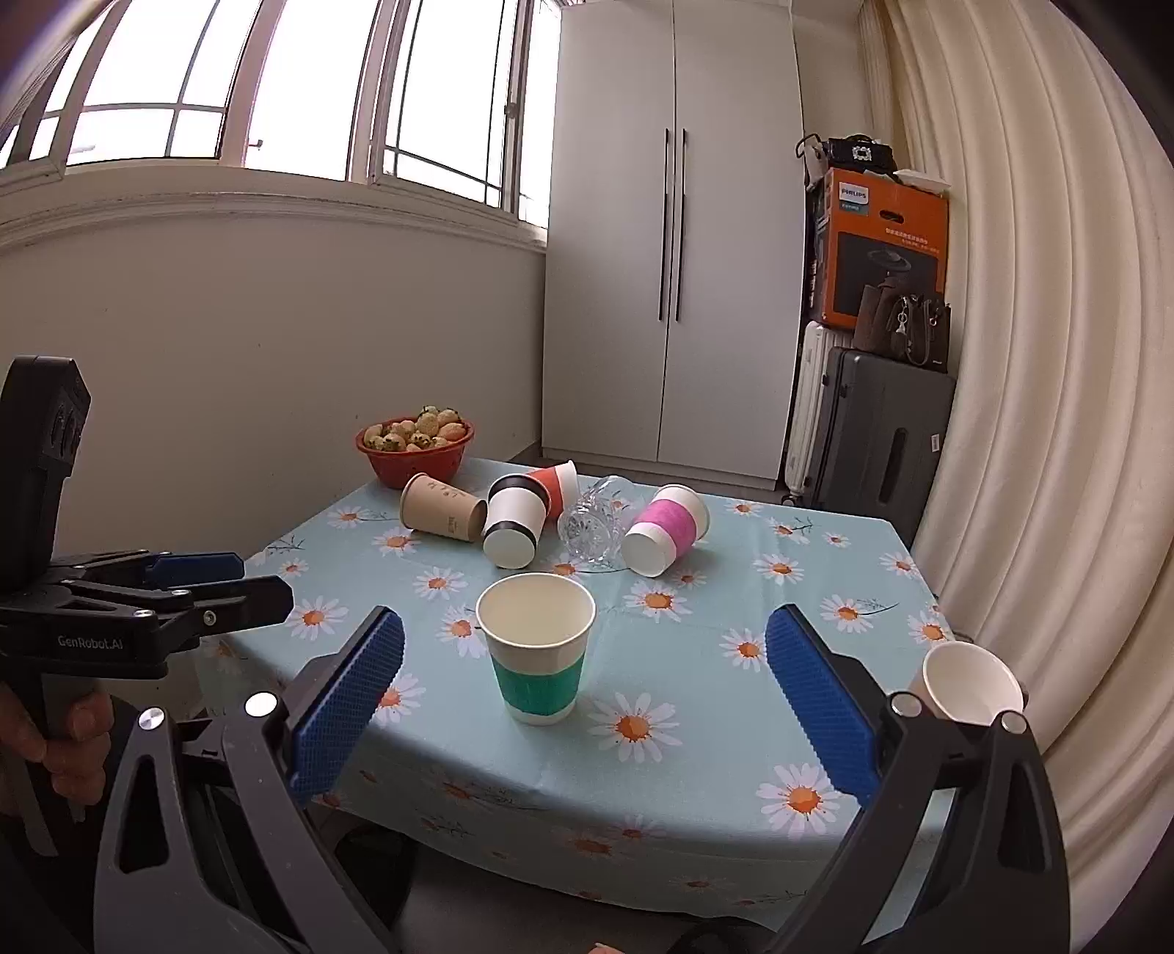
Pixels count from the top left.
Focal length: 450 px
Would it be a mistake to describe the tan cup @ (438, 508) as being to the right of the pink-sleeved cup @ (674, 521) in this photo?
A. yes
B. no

A.

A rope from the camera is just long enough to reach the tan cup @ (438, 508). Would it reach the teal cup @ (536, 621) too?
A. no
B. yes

B.

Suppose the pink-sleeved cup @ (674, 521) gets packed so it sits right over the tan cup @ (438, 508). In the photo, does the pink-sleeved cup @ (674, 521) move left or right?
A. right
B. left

B.

